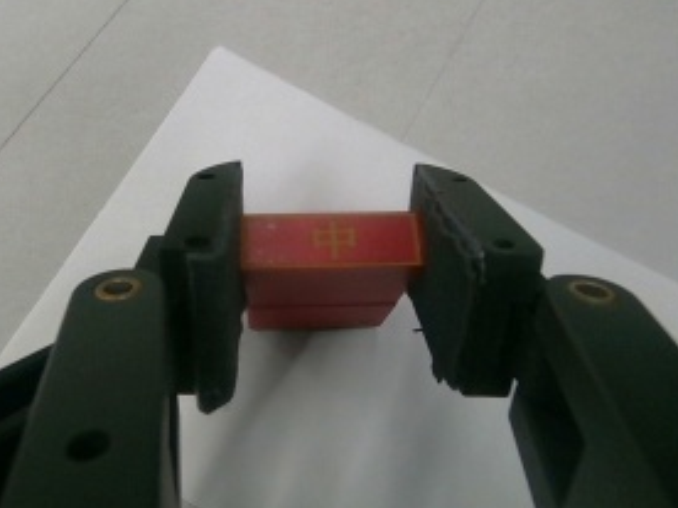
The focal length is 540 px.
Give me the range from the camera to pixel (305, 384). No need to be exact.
approximately 13 cm
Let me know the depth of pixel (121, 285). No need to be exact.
approximately 8 cm
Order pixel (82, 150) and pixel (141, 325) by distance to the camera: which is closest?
pixel (141, 325)
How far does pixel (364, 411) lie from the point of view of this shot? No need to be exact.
approximately 13 cm
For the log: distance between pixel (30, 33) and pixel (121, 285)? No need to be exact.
approximately 11 cm
